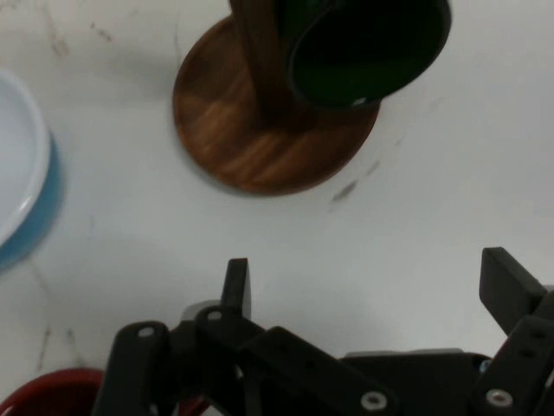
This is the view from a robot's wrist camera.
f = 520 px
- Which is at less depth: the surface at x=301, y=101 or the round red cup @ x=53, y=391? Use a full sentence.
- Between the surface at x=301, y=101 and the round red cup @ x=53, y=391, the one that comes first in depth is the round red cup @ x=53, y=391.
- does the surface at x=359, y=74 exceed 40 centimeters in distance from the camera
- Nope.
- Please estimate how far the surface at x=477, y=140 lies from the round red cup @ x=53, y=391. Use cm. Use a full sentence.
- The surface at x=477, y=140 and the round red cup @ x=53, y=391 sit about 30.3 centimeters from each other.
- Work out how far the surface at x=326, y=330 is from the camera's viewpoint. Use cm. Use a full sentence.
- The depth of the surface at x=326, y=330 is 32.2 centimeters.
